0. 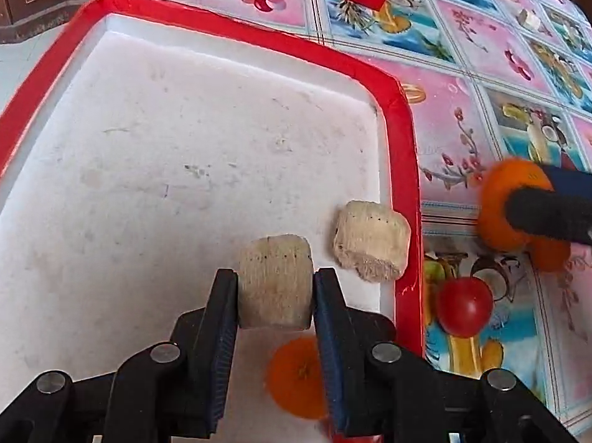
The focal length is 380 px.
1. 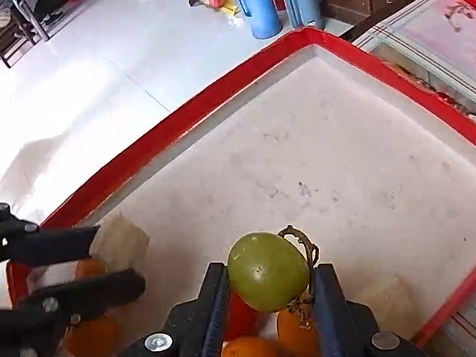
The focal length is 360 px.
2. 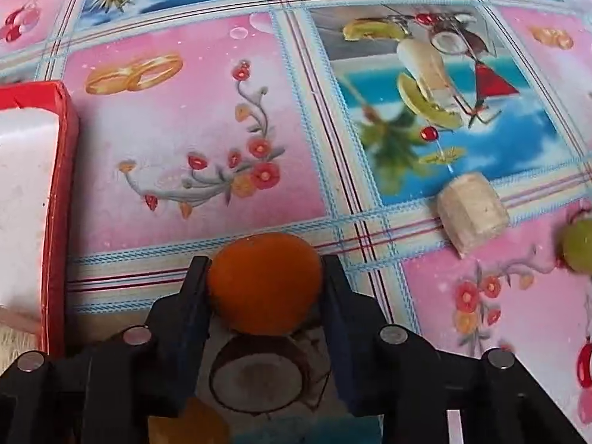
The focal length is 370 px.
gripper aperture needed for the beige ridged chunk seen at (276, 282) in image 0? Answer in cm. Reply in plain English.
Looks like 2.1 cm.
